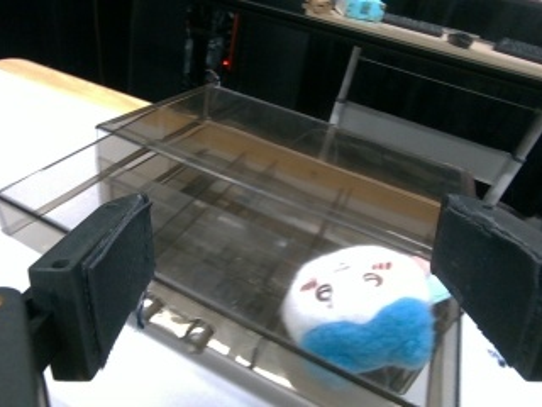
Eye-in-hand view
**Question:** From where this photo was taken, how far away is the white-and-blue plush toy at pixel x=368, y=309? Roughly is fine.
**Answer:** It's roughly 6 inches from the lens.

**Question:** What's the depth to pixel x=282, y=326? Roughly is fine.
**Answer:** Close to 6 inches.

**Question:** Which sits closer to the camera, pixel x=363, y=360 or pixel x=530, y=343, in this frame?
**Answer:** The nearer one is pixel x=530, y=343.

**Question:** How far is it from pixel x=285, y=21 over to the white-and-blue plush toy at pixel x=368, y=309? Roughly is fine.
**Answer:** Estimated: 42 inches.

**Question:** What's the depth to pixel x=126, y=31? Roughly is fine.
**Answer:** Estimated at 54 inches.

**Question:** nearer the camera? pixel x=65, y=200 or pixel x=285, y=21
**Answer:** The closer one is pixel x=65, y=200.

**Question:** Depth of pixel x=205, y=33 from the viewer? Roughly is fine.
**Answer:** It's roughly 72 inches from the lens.

